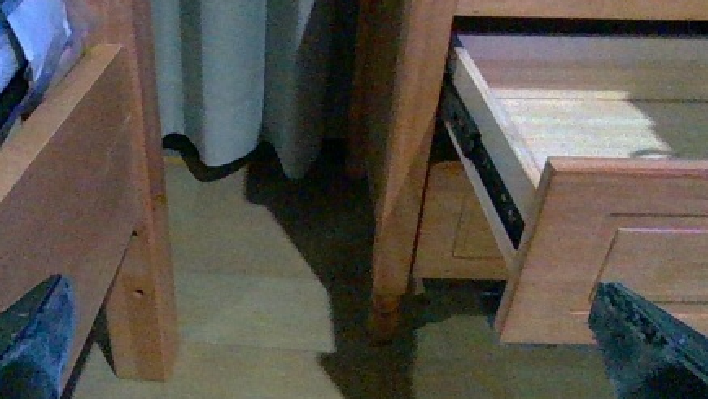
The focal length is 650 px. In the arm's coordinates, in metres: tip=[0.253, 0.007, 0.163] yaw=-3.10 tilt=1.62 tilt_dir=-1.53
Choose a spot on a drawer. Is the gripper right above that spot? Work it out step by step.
Drawer: pixel (599, 207)
Where the gripper would land: below the picture
Offset right in the picture: about 0.152 m
Offset up in the picture: about 0.187 m
Picture right, in the arm's axes = (cos(yaw), sin(yaw)) = (cos(-3.10), sin(-3.10)) = (-0.999, -0.042)
Picture up, in the arm's axes = (-sin(yaw), cos(yaw)) = (0.042, -0.999)
Move = offset right * picture right + offset up * picture up = 0.152 * (-0.999, -0.042) + 0.187 * (0.042, -0.999) = (-0.144, -0.193) m
Target = tip + move = (0.253, 0.007) + (-0.144, -0.193) = (0.109, -0.186) m
Distance to move = sqrt((-0.144)^2 + (-0.193)^2) = 0.241 m
Lined up (within 0.02 m)? 0.241 >= 0.02, so no
